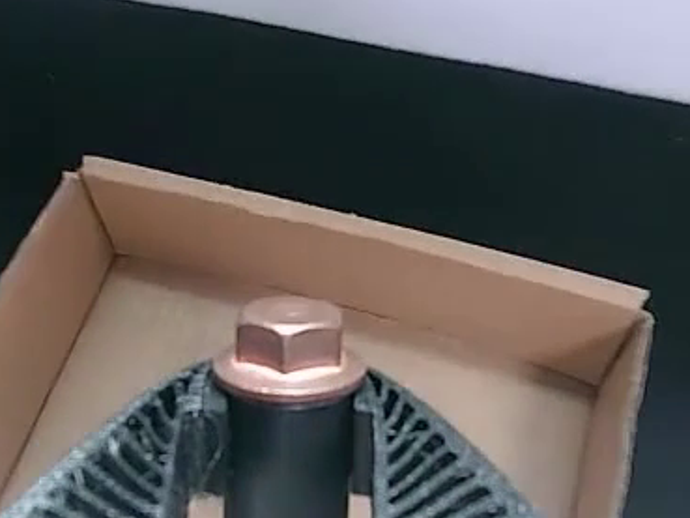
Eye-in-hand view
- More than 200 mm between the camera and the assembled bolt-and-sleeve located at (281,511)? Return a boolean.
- false
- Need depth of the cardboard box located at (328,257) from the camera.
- About 238 mm.
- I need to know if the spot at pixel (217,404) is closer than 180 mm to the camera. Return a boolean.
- true
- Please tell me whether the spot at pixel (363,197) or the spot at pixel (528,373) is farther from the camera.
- The spot at pixel (363,197), I'd say.
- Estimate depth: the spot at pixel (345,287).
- It's 247 mm away.
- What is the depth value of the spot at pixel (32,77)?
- Depth: 324 mm.
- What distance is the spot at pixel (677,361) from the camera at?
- About 249 mm.
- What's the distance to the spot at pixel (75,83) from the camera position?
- Roughly 321 mm.
